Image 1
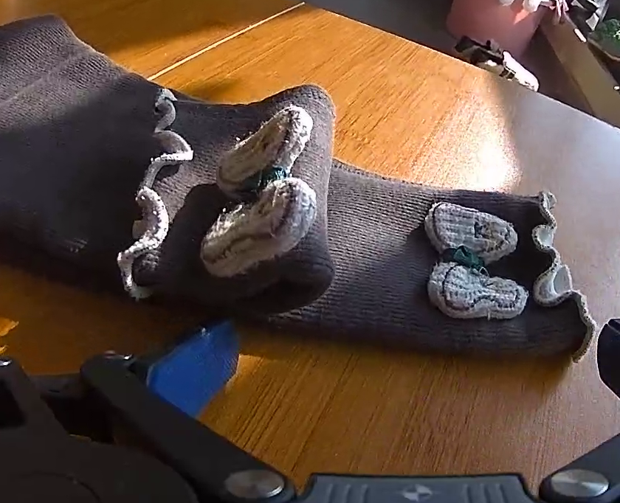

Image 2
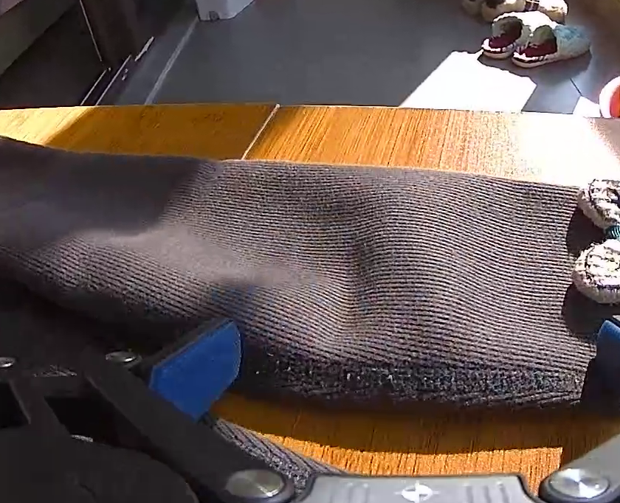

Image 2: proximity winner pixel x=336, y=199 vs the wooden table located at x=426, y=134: Pixel x=336, y=199.
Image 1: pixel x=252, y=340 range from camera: 16.7 cm.
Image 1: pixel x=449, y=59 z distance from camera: 35.9 cm.
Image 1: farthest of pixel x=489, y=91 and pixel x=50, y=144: Pixel x=489, y=91.
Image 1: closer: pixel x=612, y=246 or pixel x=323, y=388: Pixel x=323, y=388.
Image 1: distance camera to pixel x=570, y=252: 22.5 cm.
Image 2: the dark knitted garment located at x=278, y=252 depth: 17.7 cm.
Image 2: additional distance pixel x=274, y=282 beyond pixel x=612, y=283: 2.4 cm.
